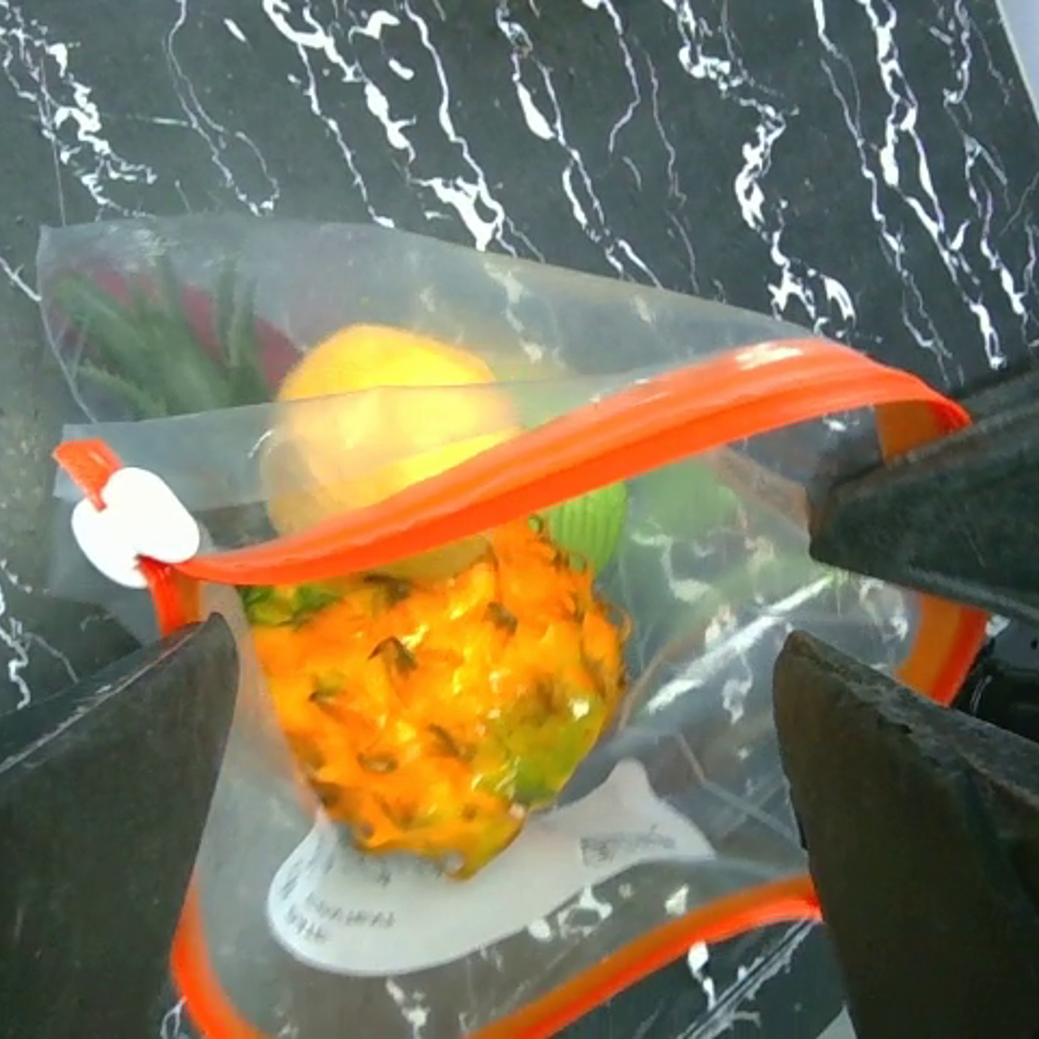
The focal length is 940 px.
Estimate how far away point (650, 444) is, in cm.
12.3
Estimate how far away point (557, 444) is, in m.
0.128
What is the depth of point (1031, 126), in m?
0.582
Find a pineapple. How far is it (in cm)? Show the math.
Position in the image: (442, 680)
Edges: (294, 749), (625, 665)
Span in pixels = √((625 - 294)² + (749 - 665)²) = 341 px
Physical span ≈ 8.5 cm
Distance = focal length · physical span / span in pixels = 940 · 8.5 / 341 = 23.4 cm
